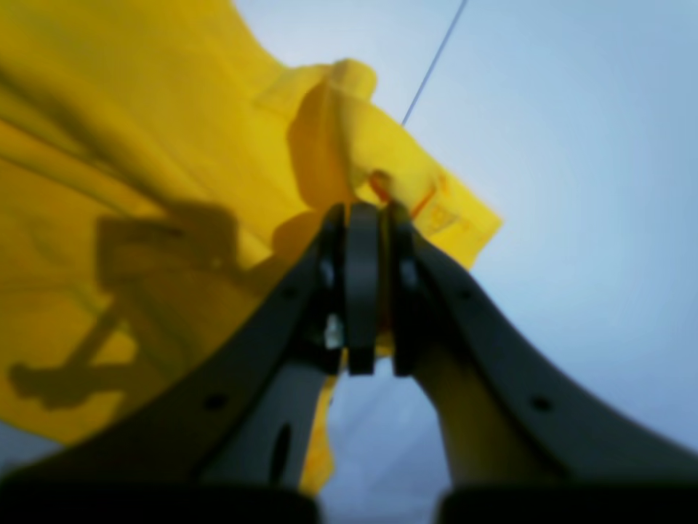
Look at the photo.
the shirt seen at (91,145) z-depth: 164mm
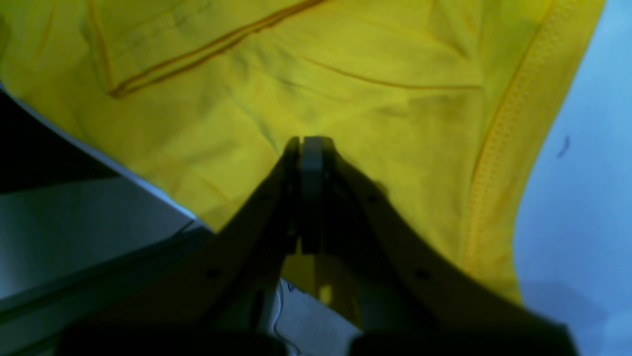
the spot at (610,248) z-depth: 109mm
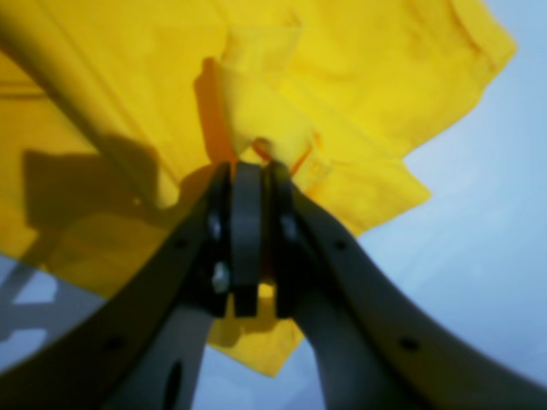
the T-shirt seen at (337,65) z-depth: 166mm
